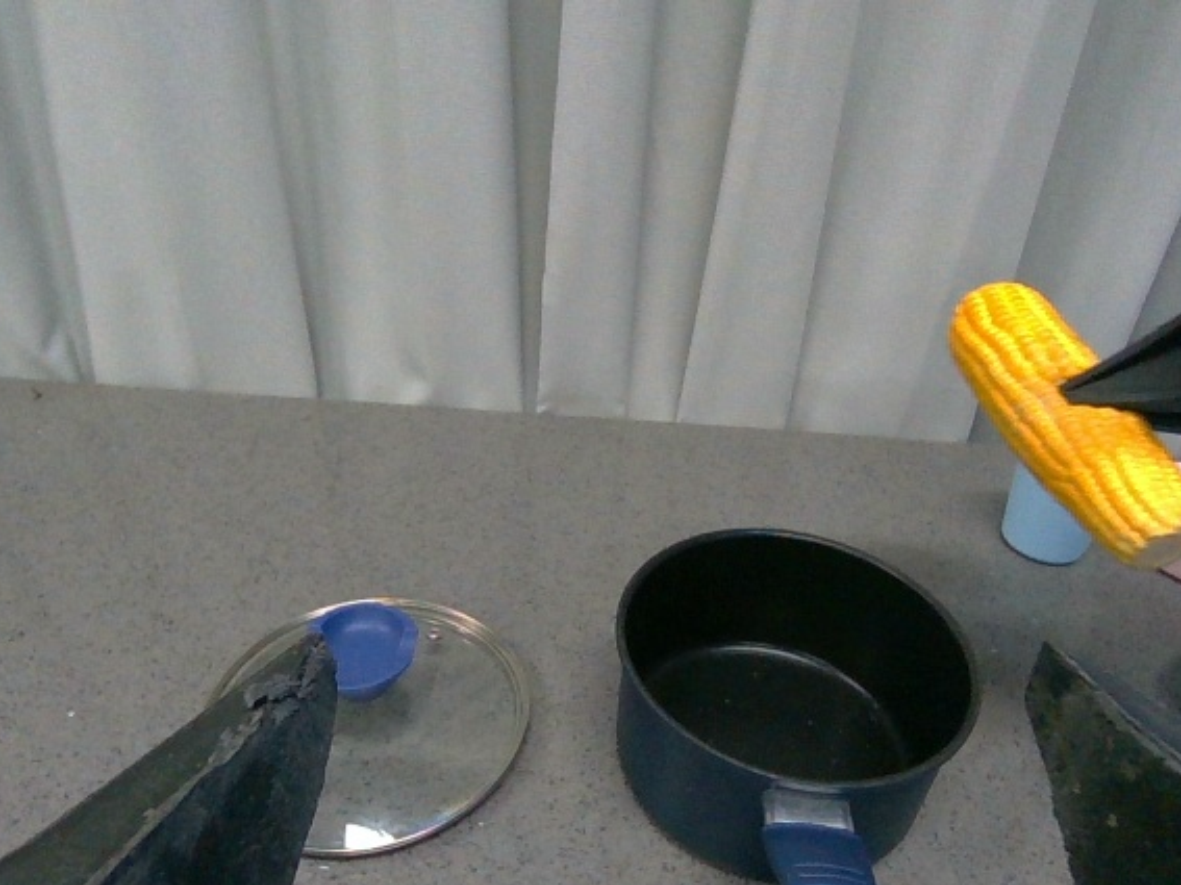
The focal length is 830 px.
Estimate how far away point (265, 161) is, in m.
0.62
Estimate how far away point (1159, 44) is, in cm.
57.9
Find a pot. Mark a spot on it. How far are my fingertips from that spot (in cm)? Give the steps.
Where the fingertips would meet: pixel (683, 665), depth ≈ 10.2 cm
Pot: pixel (800, 688), depth ≈ 46.8 cm
Ahead = object depth − fingertip depth = 46.8 − 10.2 = 36.6 cm
Right of the fingertips ≈ 10.3 cm
Down from the fingertips ≈ 8.0 cm
Straight-line distance = √(ahead² + right² + down²) = √(36.6² + 10.3² + 8.0²) = 38.9 cm
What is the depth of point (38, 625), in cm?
48.3
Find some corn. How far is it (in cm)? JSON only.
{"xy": [1096, 457], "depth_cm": 31.7}
